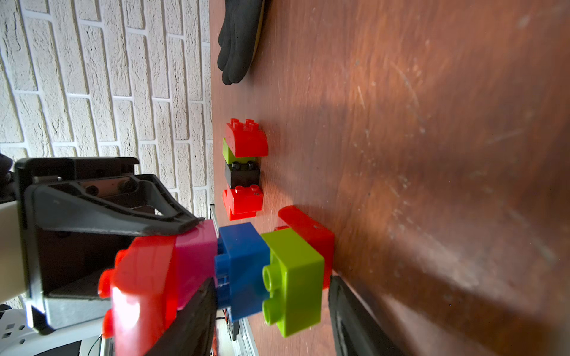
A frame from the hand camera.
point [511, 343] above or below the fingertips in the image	below
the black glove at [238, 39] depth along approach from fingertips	14.3 cm
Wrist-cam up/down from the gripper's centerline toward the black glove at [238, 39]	up
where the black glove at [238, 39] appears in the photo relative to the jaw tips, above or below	above
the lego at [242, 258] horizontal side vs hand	left
